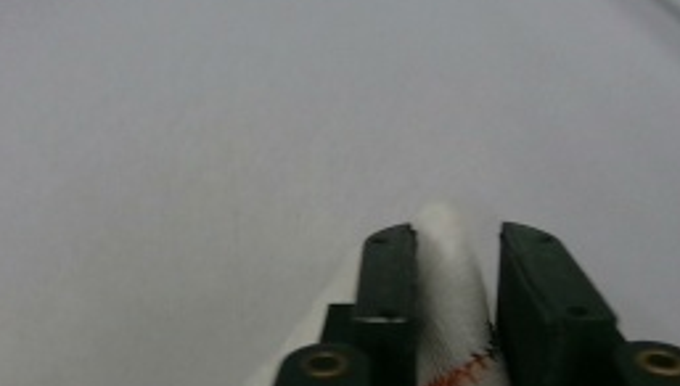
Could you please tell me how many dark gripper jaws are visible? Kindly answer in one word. Two
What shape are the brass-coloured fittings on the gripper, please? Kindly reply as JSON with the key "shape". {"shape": "round"}
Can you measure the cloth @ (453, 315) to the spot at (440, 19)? 119 mm
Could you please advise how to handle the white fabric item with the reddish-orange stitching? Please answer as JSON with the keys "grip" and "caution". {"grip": "close the gripper gently on the fabric and lift it slowly", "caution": "avoid snagging or pulling the stitching"}
